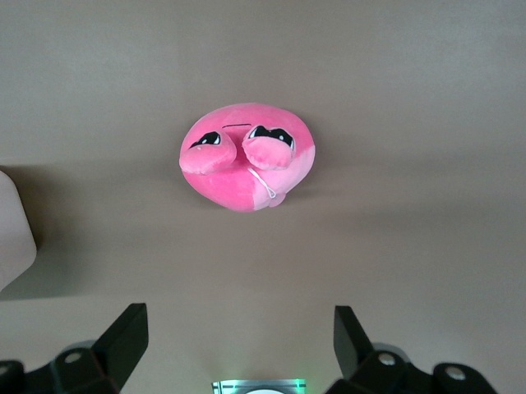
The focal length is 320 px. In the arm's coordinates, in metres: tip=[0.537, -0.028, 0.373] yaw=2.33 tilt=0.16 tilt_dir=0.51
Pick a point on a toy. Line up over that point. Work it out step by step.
Toy: at (247, 152)
Spot straight below the gripper: (261, 196)
Error right in the image: about -0.011 m
Error up in the image: about 0.059 m
Image right, in the arm's axes = (cos(yaw), sin(yaw)) = (cos(2.33), sin(2.33)) = (-0.688, 0.725)
Image up, in the arm's axes = (-sin(yaw), cos(yaw)) = (-0.725, -0.688)
Move = error right * image right + error up * image up = -0.011 * (-0.688, 0.725) + 0.059 * (-0.725, -0.688) = (-0.035, -0.049) m
Target = tip + move = (0.537, -0.028) + (-0.035, -0.049) = (0.502, -0.077) m
Length of the move = sqrt((-0.035)^2 + (-0.049)^2) = 0.060 m
Lined up before the move (within 0.02 m)? 0.060 >= 0.02, so no
